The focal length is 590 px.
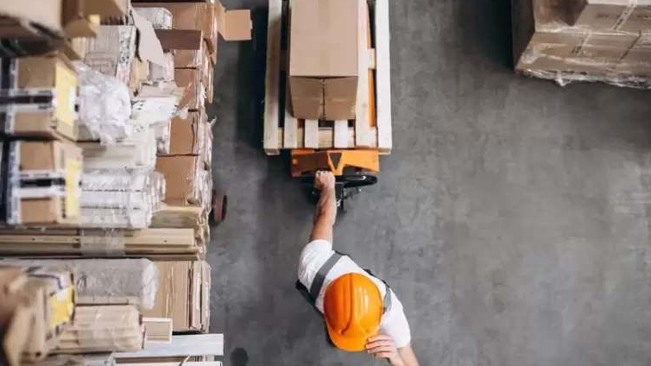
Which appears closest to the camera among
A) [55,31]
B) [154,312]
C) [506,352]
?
[55,31]

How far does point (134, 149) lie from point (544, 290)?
265 centimetres

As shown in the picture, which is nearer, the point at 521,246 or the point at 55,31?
the point at 55,31

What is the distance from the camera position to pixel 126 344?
2.23m

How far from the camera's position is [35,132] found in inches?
71.0

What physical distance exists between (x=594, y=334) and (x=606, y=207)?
810mm

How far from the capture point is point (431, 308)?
3679 mm

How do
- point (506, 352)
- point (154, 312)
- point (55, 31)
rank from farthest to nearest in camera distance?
point (506, 352) > point (154, 312) > point (55, 31)

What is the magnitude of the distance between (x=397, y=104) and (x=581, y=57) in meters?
1.20

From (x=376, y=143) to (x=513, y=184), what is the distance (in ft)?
3.13

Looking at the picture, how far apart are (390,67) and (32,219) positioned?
274 centimetres

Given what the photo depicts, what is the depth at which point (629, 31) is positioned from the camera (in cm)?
349

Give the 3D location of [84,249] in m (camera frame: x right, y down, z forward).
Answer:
(-1.07, 0.30, 2.63)

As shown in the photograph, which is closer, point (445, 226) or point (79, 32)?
point (79, 32)

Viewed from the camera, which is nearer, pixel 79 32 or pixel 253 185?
pixel 79 32

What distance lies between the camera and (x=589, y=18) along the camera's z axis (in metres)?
3.39

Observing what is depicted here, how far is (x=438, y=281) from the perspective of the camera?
371 centimetres

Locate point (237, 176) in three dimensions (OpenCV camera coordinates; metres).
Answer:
(-0.58, -0.04, 3.87)

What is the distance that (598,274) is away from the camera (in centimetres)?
372

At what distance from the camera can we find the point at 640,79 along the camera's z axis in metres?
3.89

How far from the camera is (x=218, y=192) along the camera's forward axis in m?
3.82

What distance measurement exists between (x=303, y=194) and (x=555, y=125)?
174 cm

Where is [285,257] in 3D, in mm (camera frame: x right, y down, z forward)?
(-255, 474, 3756)
